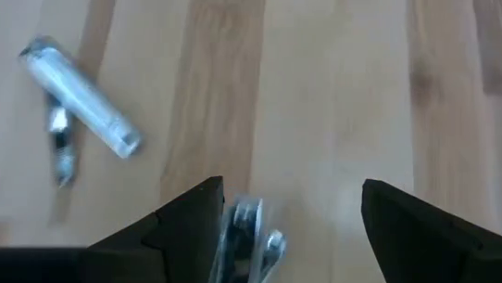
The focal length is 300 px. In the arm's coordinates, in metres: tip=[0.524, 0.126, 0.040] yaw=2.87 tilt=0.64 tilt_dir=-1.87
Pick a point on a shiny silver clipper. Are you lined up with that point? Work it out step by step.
Shiny silver clipper: pixel (61, 79)
Going straight down, the gripper lands at: (282, 199)
Error right in the picture ~ -0.119 m
Error up in the picture ~ 0.063 m
Picture right, in the arm's axes = (cos(yaw), sin(yaw)) = (cos(2.87), sin(2.87)) = (-0.963, 0.268)
Picture up, in the arm's axes = (-sin(yaw), cos(yaw)) = (-0.268, -0.963)
Move = error right * picture right + error up * picture up = -0.119 * (-0.963, 0.268) + 0.063 * (-0.268, -0.963) = (0.098, -0.093) m
Goal = tip + move = (0.524, 0.126) + (0.098, -0.093) = (0.622, 0.033) m
Length of the move = sqrt(0.098**2 + (-0.093)**2) = 0.135 m
Lined up (within 0.02 m)? 0.135 >= 0.02, so no
